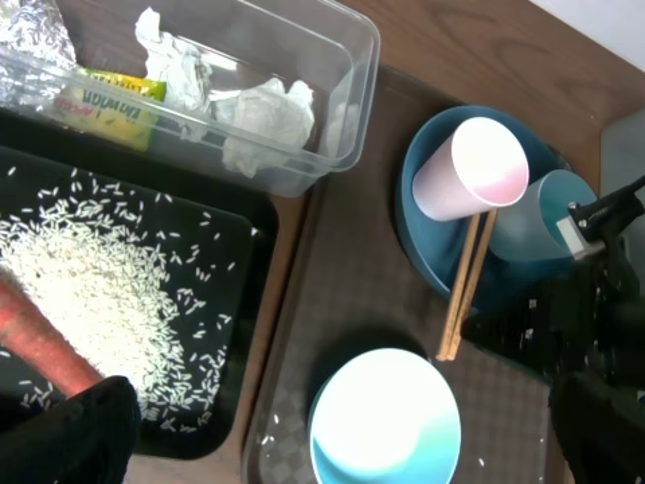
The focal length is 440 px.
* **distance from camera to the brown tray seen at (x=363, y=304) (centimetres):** 38
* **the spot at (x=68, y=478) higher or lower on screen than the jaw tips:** lower
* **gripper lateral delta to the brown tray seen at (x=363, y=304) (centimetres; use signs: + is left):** -2
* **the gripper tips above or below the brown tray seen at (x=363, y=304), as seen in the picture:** below
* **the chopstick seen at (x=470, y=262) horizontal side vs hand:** right
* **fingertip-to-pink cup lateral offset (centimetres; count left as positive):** -10
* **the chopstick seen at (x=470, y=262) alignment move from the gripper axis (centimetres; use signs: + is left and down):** (-12, 12)
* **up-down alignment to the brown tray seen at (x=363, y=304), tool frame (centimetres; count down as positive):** 14
